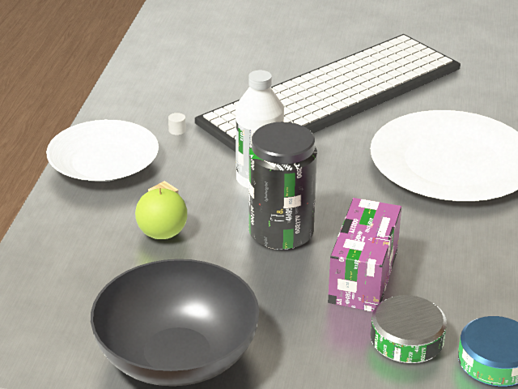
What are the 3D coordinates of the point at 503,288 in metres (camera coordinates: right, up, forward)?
(0.298, -0.115, 1.392)

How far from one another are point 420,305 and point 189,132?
515 mm

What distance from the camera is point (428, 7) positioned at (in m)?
2.022

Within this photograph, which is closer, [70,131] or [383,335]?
[383,335]

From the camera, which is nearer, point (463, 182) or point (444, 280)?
point (444, 280)

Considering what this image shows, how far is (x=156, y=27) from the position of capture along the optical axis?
1953 millimetres

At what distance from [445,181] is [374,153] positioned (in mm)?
110

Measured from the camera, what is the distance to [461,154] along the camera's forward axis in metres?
1.629

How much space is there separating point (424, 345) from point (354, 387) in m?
0.092

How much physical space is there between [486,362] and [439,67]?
0.693 meters

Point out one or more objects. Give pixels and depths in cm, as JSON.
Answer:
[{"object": "bowl", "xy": [175, 321], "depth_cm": 133.3}]

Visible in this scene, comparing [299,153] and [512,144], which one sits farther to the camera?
[512,144]

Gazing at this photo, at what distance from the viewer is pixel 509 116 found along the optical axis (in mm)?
1722

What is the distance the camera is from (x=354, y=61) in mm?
1826

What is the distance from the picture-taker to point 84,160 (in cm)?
161.0

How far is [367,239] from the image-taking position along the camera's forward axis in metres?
1.352

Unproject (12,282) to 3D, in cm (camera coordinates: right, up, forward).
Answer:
(-30.3, -10.8, 139.8)

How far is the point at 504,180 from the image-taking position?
5.133 ft
